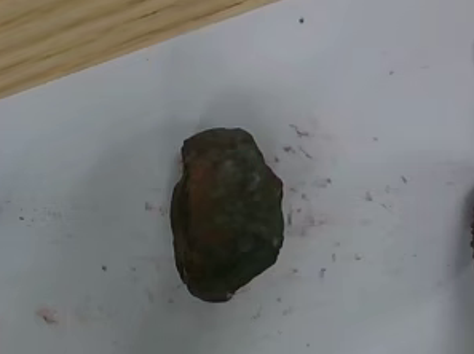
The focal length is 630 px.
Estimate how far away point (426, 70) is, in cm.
11.2
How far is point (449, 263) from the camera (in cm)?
12.3
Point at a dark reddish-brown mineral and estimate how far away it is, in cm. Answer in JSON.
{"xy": [229, 195], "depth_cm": 10.2}
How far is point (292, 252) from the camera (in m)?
0.123
